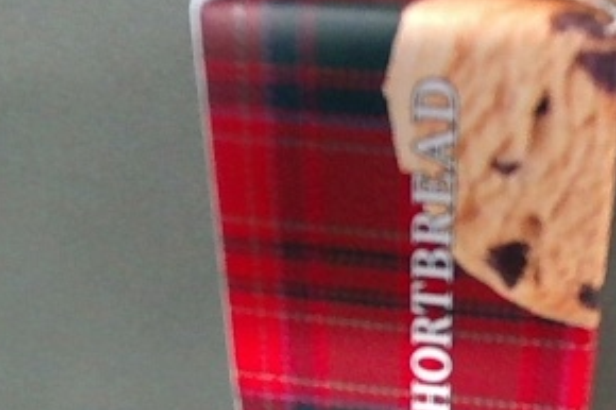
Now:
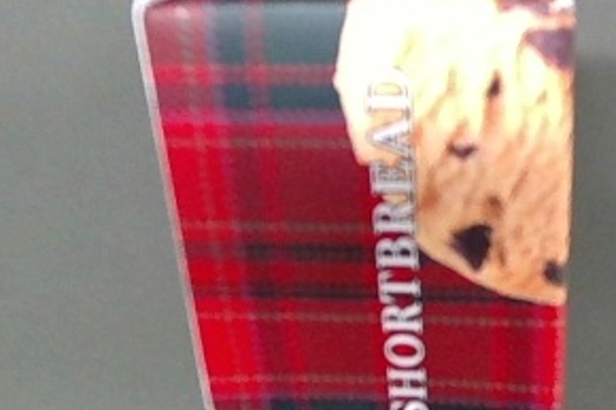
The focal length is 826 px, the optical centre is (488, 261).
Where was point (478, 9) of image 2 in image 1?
moved
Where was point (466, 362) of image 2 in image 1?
moved
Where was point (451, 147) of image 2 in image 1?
moved
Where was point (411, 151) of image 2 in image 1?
moved
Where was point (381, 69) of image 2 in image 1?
moved
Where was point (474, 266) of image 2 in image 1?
moved
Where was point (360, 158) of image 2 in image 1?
moved
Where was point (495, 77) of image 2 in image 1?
moved
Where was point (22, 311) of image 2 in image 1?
[93, 217]
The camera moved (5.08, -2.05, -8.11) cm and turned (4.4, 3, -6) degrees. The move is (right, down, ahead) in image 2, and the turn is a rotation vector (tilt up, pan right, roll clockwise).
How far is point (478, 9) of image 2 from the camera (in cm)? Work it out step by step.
In image 1: it moved, so can't triangulate
Depth by eye ≈ 6.6 cm
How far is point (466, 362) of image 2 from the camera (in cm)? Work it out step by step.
In image 1: it moved, so can't triangulate
Depth by eye ≈ 7.8 cm
